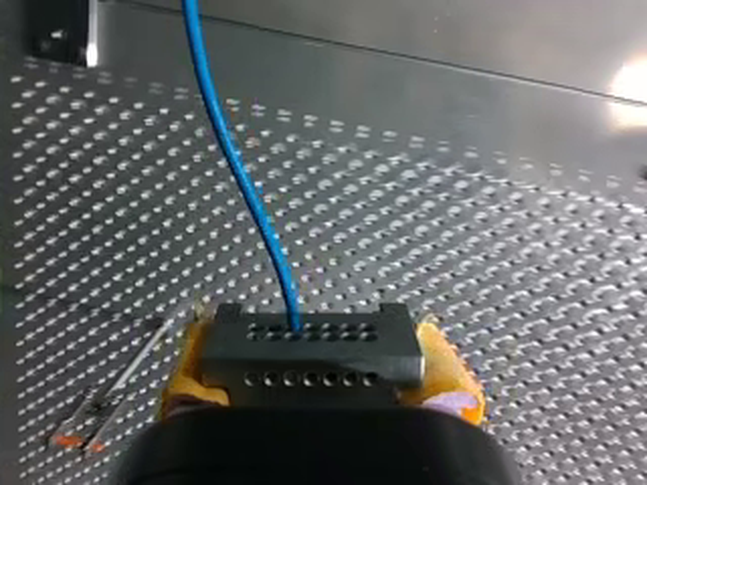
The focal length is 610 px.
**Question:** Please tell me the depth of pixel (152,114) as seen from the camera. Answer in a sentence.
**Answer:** I'd estimate 46.8 cm.

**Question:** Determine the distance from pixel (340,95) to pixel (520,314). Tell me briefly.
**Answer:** Roughly 22.1 cm.

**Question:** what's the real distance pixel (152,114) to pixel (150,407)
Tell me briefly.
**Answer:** Estimated: 27.4 cm.

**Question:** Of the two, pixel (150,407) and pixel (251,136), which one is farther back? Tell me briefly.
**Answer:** Farther: pixel (150,407)

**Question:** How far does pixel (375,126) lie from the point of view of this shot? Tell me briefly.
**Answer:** 45.1 cm.

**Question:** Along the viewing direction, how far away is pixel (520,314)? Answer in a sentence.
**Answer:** That's 48.7 cm.

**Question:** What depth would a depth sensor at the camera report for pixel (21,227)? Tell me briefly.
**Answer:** Roughly 51.6 cm.

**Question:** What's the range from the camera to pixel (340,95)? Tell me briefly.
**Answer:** 44.6 cm, roughly.

